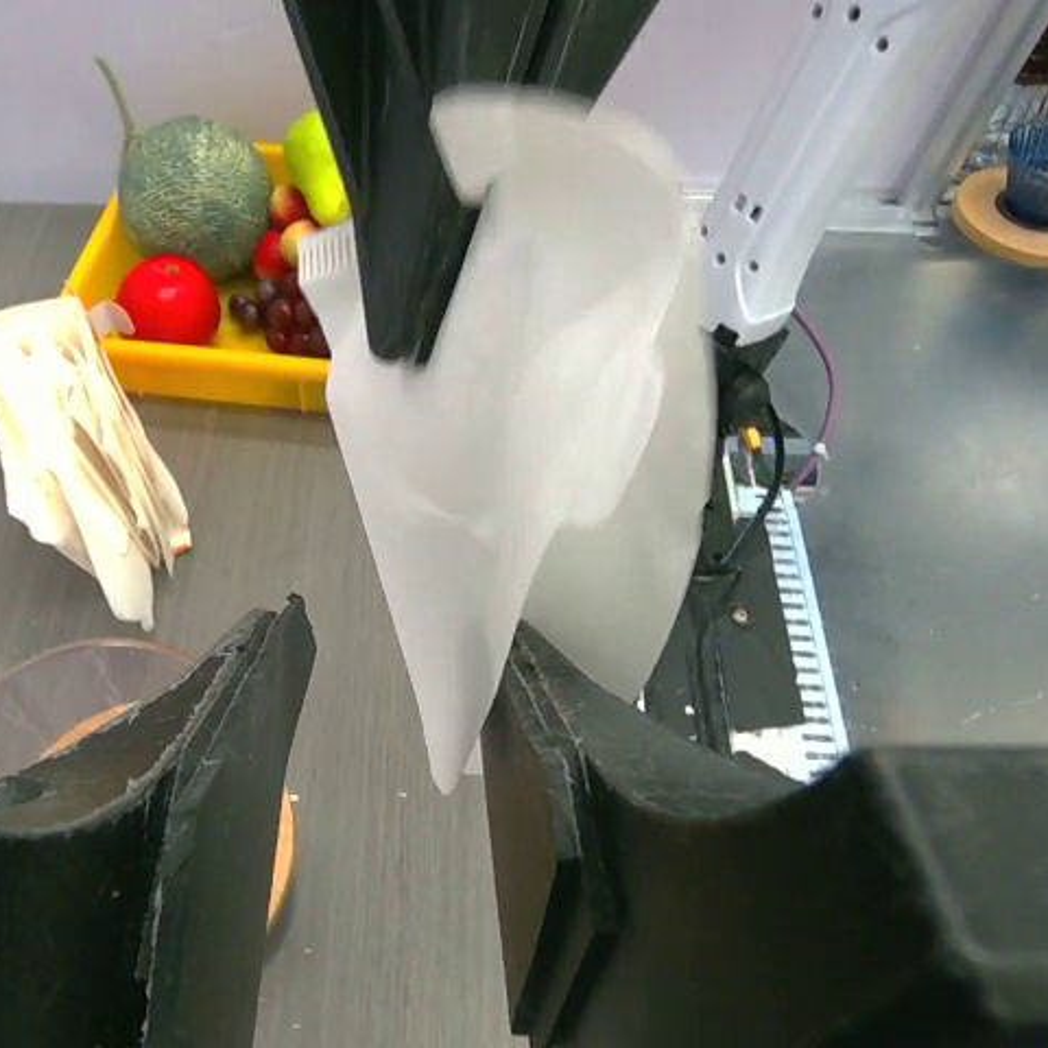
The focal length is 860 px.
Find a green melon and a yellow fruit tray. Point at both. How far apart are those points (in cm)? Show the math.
Green melon: pixel (195, 180), depth ≈ 61.5 cm
Yellow fruit tray: pixel (234, 370), depth ≈ 59.2 cm
Offset across the image ≈ 14.6 cm
Depth offset = 61.5 - 59.2 = 2.3 cm
Total distance = √(offset across the image² + depth offset²) = √(14.6² + 2.3²) = 14.8 cm
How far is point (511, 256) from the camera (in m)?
0.12
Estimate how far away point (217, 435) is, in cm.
62.8
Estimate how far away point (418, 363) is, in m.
0.13
